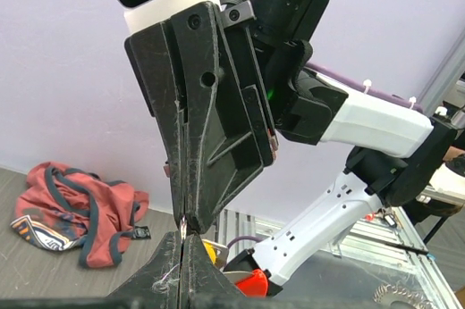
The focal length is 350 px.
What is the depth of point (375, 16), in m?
0.595
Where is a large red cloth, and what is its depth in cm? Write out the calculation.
Location: (68, 209)
Edge pixels: (25, 191), (131, 235)
Size in pixels = √((131 - 25)² + (235 - 191)²) = 115 px
True size ≈ 23.1 cm
Distance from the camera = focal length × true size / size in pixels = 350 × 23.1 / 115 = 70.3 cm
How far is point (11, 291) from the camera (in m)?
0.576
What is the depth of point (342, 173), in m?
0.513
